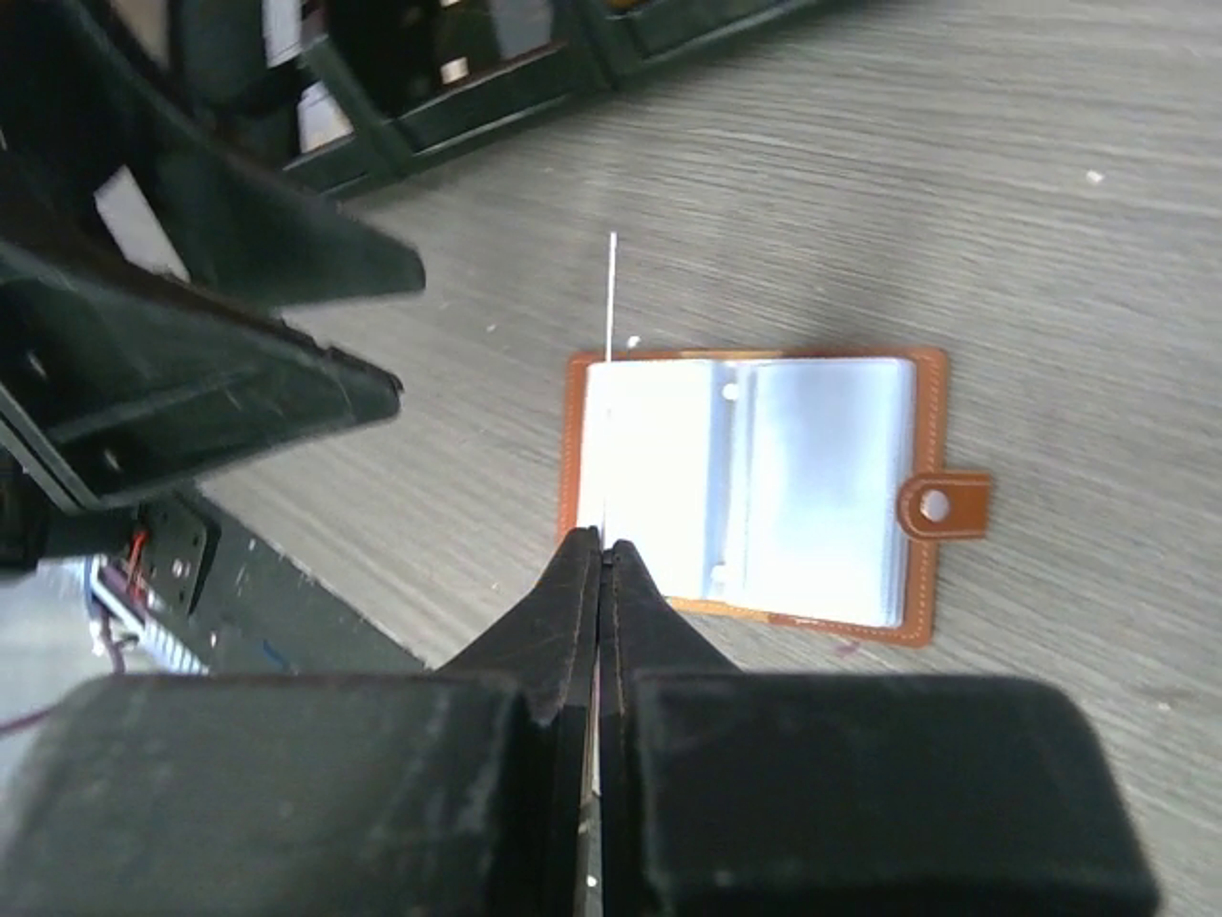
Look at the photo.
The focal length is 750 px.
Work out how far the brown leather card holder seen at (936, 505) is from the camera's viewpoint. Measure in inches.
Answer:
9.5
